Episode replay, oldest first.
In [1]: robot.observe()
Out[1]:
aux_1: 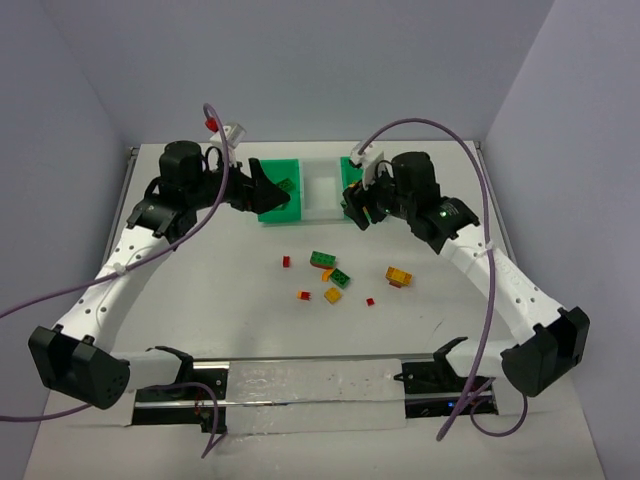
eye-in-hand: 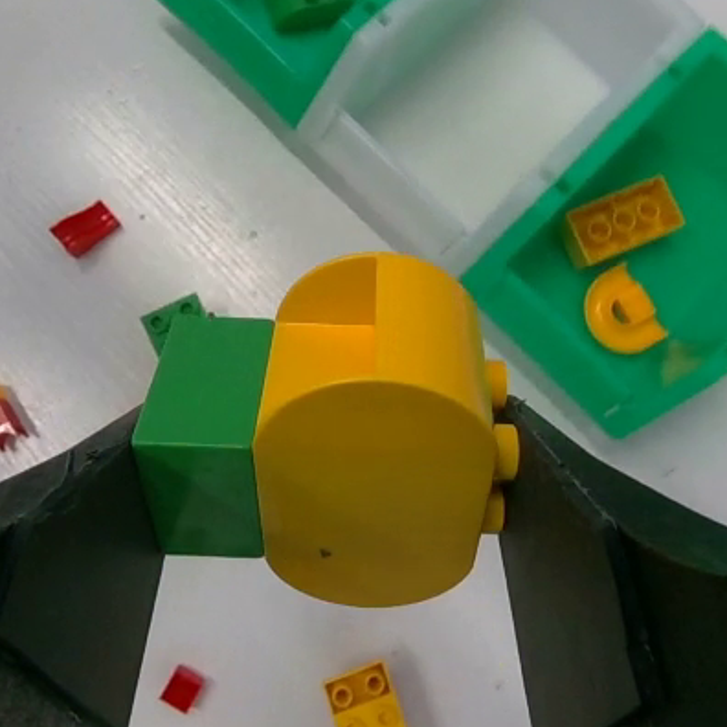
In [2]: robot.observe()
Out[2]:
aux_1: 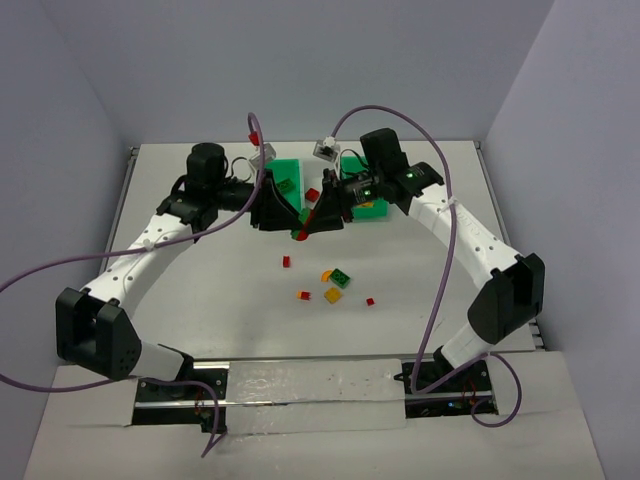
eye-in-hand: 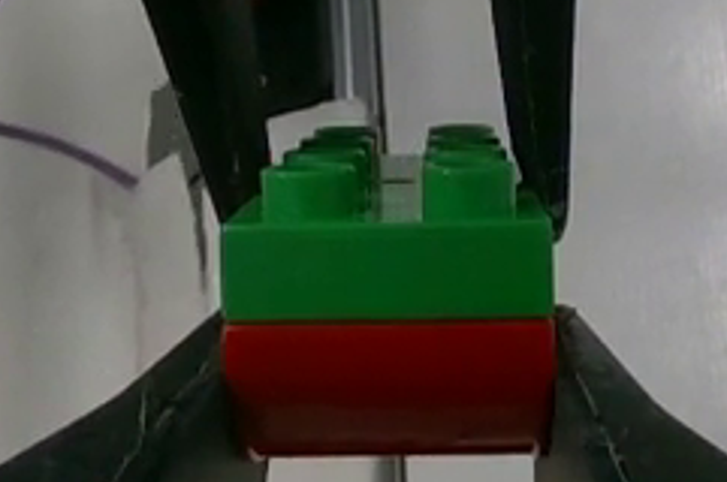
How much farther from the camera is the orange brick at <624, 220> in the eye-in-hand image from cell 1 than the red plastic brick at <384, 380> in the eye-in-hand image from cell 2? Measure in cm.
29.4

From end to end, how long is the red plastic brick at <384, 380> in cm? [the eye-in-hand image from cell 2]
3.2

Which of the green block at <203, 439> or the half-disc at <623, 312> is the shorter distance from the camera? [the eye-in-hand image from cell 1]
green block

